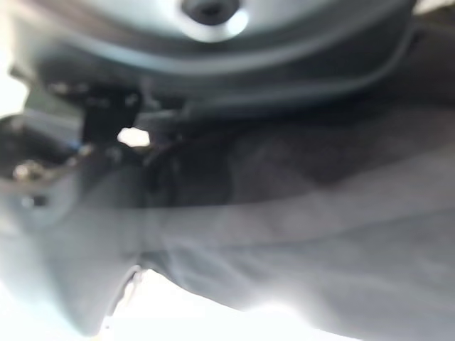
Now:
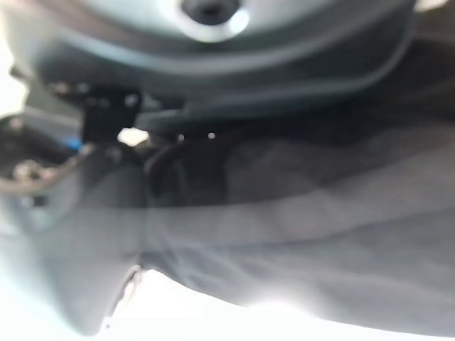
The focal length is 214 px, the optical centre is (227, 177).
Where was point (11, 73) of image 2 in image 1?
on the gripper
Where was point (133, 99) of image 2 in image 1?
on the gripper
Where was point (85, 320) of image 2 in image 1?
on the gripper
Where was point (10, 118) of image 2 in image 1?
on the gripper
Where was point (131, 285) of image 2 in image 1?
on the gripper
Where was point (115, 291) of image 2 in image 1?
on the gripper
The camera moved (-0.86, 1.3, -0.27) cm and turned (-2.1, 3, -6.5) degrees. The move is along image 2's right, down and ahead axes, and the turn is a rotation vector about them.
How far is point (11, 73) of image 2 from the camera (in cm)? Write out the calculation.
In image 1: it moves with the camera, so can't triangulate
Depth ≈ 5.2 cm
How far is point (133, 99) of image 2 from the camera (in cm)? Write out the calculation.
In image 1: it moves with the camera, so can't triangulate
Depth ≈ 5.9 cm
